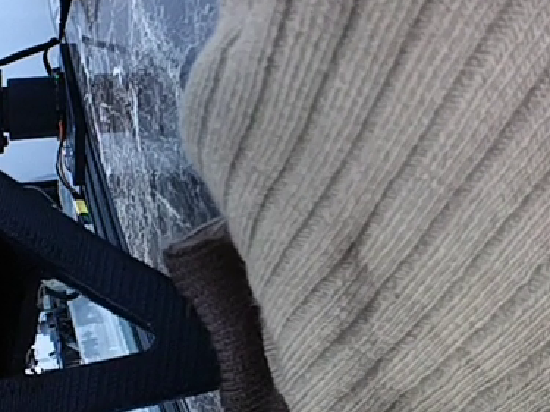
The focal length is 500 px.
Q1. So how far away from us is the point at (159, 85) in this picture?
A) 0.30 m
B) 0.11 m
C) 0.18 m
D) 0.06 m
A1. C

Q2. Hey, which is nearer the camera, the point at (402, 398) or the point at (119, 101)?
A) the point at (119, 101)
B) the point at (402, 398)
A2. B

Q3. What is the true 3D distance from the point at (119, 101) to the point at (308, 194)?
A) 0.09 m
B) 0.44 m
C) 0.04 m
D) 0.20 m
A3. D

Q4. How far into the scene is the point at (343, 134), counting from the camera?
A) 0.12 m
B) 0.07 m
C) 0.41 m
D) 0.22 m
A4. B

Q5. Estimate the distance from the camera to the point at (308, 194).
A) 0.04 m
B) 0.08 m
A5. B

